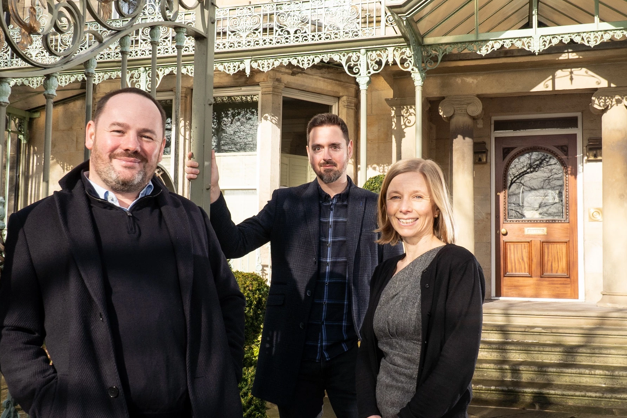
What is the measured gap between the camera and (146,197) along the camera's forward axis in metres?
2.03

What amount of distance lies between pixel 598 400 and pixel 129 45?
583 cm

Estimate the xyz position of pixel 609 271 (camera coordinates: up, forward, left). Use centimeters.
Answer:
(-84, 876, -398)

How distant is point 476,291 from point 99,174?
1.25 m

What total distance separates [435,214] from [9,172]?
425 inches

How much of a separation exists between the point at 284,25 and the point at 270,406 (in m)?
5.23

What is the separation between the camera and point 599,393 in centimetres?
640

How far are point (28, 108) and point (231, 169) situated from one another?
417 cm

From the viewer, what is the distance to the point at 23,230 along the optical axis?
1.82m

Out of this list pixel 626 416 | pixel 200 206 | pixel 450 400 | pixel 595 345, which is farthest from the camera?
pixel 595 345

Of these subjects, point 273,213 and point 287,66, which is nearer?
point 273,213

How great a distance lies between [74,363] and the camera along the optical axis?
1.70m

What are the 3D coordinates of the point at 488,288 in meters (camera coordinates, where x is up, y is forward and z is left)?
(-1.25, 10.21, -2.76)

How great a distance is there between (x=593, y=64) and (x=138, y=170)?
8.33 metres

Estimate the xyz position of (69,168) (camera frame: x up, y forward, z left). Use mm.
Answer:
(684, 10849, 4127)

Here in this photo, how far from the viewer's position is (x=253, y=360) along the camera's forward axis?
16.5ft

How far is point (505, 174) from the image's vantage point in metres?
10.3

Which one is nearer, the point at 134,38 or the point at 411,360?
the point at 411,360

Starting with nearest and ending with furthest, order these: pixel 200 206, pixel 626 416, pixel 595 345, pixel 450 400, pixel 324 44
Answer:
pixel 450 400 → pixel 200 206 → pixel 626 416 → pixel 595 345 → pixel 324 44

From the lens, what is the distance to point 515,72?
915 centimetres

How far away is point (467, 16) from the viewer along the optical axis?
29.3 ft

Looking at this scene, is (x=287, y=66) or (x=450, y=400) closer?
(x=450, y=400)

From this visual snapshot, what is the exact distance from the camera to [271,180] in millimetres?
9609
